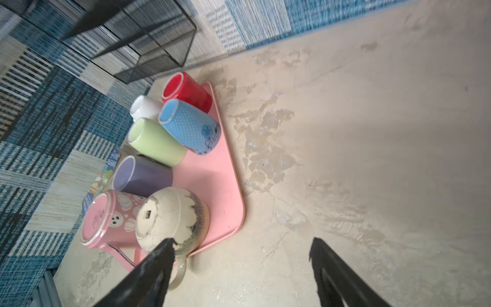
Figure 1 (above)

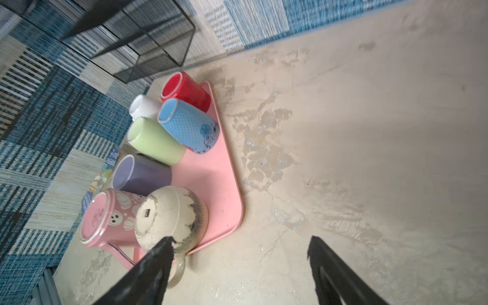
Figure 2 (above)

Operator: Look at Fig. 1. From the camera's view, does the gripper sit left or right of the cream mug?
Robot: right
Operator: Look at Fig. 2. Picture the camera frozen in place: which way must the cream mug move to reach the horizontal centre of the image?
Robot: right
